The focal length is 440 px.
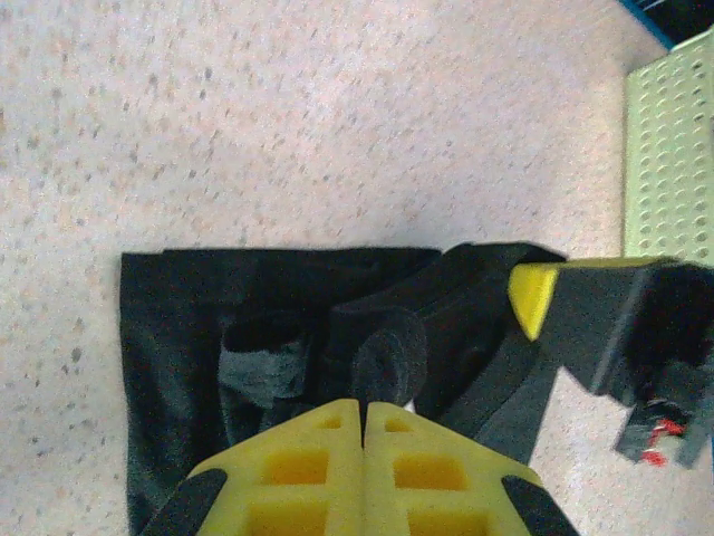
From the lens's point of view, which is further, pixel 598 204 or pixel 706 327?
pixel 598 204

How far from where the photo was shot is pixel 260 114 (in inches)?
8.89

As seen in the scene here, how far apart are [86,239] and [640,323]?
227 millimetres

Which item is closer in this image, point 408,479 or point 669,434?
point 408,479

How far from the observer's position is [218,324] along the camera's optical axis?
20.1 cm

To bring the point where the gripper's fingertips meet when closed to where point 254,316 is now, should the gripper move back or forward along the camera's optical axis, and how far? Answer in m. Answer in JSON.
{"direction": "forward", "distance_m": 0.114}

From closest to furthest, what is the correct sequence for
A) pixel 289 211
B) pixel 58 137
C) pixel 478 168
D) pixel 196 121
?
pixel 58 137, pixel 196 121, pixel 289 211, pixel 478 168

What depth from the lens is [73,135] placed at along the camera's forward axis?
17.7 centimetres

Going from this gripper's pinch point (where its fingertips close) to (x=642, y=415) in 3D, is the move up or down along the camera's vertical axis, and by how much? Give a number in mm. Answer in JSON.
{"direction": "down", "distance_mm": 19}

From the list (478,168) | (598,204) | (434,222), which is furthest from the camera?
(598,204)

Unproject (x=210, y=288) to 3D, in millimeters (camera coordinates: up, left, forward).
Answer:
(-10, 68, 202)

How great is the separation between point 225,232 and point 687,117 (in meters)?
0.459

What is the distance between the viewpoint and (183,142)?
202 mm

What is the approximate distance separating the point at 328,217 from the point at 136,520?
167mm

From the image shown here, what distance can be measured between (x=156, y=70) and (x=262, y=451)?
19.2cm

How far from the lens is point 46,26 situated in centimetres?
17.4

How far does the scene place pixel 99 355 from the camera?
0.580ft

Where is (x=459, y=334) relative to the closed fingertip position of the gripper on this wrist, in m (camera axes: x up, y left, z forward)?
(0.001, -0.050, 0.125)

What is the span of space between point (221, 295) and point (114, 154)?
0.250 feet

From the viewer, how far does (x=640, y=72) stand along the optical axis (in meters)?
0.472

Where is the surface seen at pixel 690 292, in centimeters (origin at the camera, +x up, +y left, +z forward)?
(-0.9, -12.6, 16.2)

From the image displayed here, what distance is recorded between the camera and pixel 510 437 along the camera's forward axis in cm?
21.4

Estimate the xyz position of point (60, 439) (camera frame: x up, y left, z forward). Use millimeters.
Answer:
(-67, 115, 167)

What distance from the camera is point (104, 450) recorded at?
175 millimetres

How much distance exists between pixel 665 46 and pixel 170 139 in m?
0.679

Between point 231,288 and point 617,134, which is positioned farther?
point 617,134

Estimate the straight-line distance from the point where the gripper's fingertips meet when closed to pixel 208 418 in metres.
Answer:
0.124
